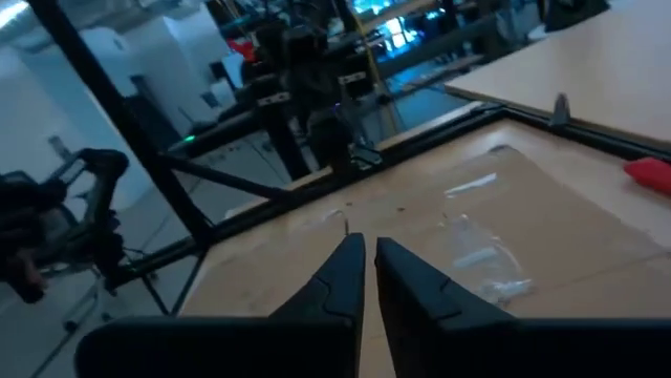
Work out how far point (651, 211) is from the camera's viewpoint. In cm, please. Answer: Estimated at 35.7 cm.
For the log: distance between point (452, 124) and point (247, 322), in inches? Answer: That's roughly 32.7 in.
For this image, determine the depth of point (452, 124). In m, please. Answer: Roughly 0.799 m from the viewpoint.
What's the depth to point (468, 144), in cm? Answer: It's 70.5 cm away.
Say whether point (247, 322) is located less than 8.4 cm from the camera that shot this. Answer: Yes.
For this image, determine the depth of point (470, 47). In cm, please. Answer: Approximately 263.0 cm.
